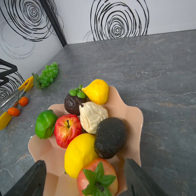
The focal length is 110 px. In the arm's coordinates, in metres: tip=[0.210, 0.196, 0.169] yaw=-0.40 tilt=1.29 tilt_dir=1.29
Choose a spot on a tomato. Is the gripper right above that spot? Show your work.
Tomato: at (97, 180)
Where the gripper would land: (106, 184)
Offset right in the image ≈ -0.011 m
Offset up in the image ≈ 0.005 m
Image right, in the arm's axes = (cos(yaw), sin(yaw)) = (cos(-0.40), sin(-0.40)) = (0.921, -0.389)
Image up, in the arm's axes = (-sin(yaw), cos(yaw)) = (0.389, 0.921)
Move = offset right × image right + offset up × image up = -0.011 × (0.921, -0.389) + 0.005 × (0.389, 0.921) = (-0.008, 0.009) m
Target = tip + move = (0.210, 0.196) + (-0.008, 0.009) = (0.202, 0.205) m
Distance to move = √((-0.008)² + 0.009²) = 0.012 m
Lined up (within 0.02 m)? 0.012 < 0.02, so yes
